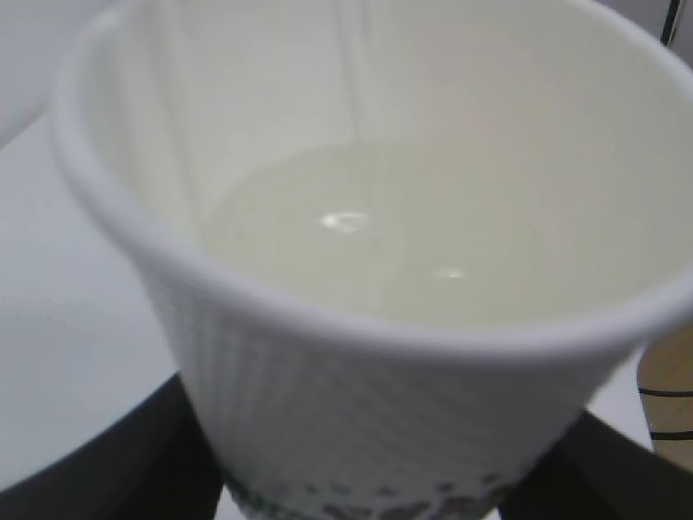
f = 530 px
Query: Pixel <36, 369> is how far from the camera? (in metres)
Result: 0.337 metres
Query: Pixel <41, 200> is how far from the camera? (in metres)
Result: 0.477 metres
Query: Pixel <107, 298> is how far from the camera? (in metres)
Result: 0.382 metres
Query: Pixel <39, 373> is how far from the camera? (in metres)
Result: 0.335 metres
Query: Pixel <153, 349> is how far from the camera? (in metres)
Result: 0.345 metres
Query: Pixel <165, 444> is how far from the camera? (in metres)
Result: 0.078 metres
